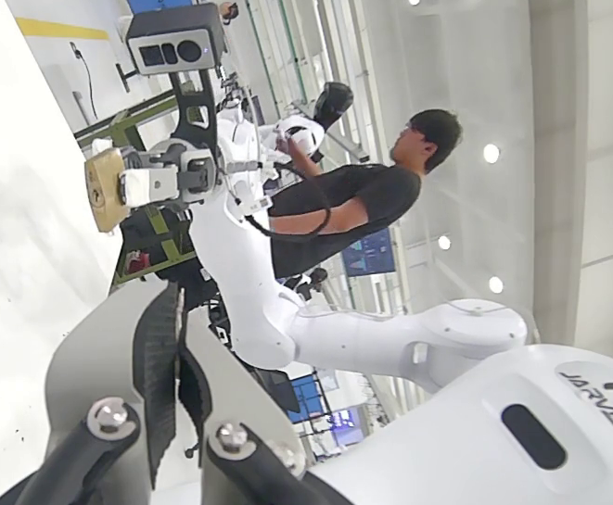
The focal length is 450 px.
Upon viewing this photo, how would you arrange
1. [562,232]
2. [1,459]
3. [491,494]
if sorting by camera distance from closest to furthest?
[1,459] → [491,494] → [562,232]

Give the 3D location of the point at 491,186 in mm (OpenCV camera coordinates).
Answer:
(1860, -648, 5295)

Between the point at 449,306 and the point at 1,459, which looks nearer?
the point at 1,459

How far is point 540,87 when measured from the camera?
4369 mm

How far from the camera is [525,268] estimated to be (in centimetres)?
525.6

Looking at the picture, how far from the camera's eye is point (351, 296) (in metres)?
6.277

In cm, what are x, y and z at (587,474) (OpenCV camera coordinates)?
(20.5, 16.2, 35.3)

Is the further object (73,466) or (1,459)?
(1,459)

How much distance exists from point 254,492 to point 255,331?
54.5 cm

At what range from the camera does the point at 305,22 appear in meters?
5.776

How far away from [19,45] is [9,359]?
494 mm

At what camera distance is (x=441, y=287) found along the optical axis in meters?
6.311

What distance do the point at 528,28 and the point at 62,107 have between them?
369.6 cm

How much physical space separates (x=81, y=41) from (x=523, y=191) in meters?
4.190

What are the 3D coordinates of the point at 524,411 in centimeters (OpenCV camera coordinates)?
(18.5, 13.7, 41.6)

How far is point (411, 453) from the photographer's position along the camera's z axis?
0.429m

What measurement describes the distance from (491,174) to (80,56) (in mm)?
4075

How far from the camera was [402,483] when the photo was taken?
405mm

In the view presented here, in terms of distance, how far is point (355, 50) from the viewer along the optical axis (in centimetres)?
576.9

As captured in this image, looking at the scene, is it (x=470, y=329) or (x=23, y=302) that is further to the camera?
(x=470, y=329)

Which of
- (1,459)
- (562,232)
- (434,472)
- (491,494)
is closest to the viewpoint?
(1,459)

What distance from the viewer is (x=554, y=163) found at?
447.8 centimetres

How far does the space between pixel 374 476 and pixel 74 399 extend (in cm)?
40.4
